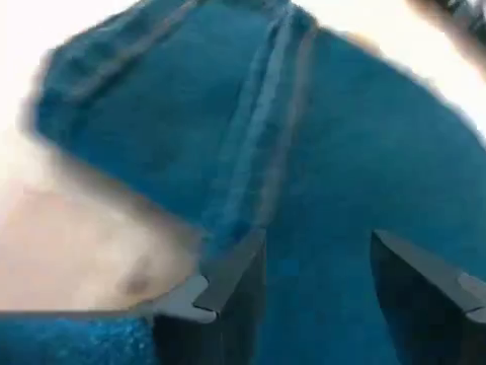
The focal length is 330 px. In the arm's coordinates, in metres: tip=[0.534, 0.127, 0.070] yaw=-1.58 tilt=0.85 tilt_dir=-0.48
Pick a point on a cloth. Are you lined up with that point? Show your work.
Cloth: pixel (258, 126)
Spot straight below the gripper: (243, 267)
Gap right in the image ≈ 0.002 m
Gap up in the image ≈ 0.081 m
Image right, in the arm's axes = (cos(yaw), sin(yaw)) = (cos(-1.58), sin(-1.58)) = (-0.009, -1.000)
Image up, in the arm's axes = (-sin(yaw), cos(yaw)) = (1.000, -0.009)
Move = gap right × image right + gap up × image up = 0.002 × (-0.009, -1.000) + 0.081 × (1.000, -0.009) = (0.081, -0.003) m
Goal = tip + move = (0.534, 0.127) + (0.081, -0.003) = (0.615, 0.124) m
Length of the move = √(0.081² + (-0.003)²) = 0.081 m
Lined up (within 0.02 m)? 0.081 ≥ 0.02, so no
